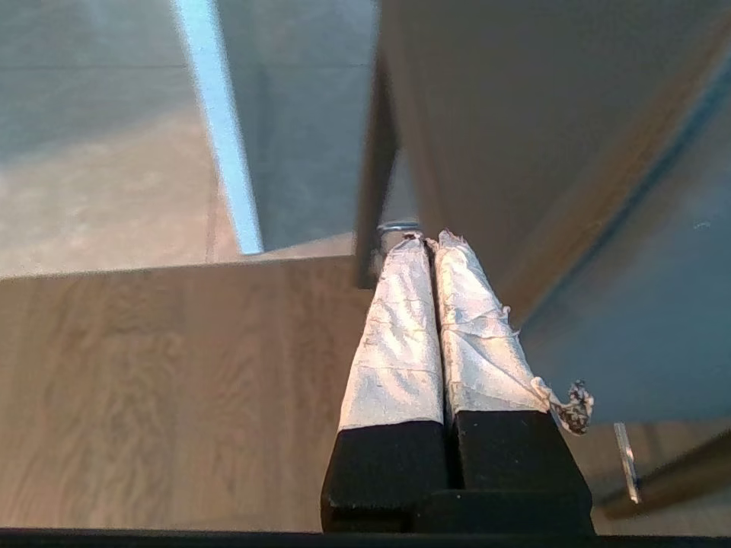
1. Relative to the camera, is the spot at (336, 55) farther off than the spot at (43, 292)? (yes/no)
yes
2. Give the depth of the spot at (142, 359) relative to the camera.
84.3 centimetres
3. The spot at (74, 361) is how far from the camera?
83.4 centimetres
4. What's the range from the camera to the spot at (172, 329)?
87.7 centimetres
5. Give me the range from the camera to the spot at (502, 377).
8.5 centimetres
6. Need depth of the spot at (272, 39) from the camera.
135.2 centimetres
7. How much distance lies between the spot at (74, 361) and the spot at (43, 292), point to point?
15.6 centimetres
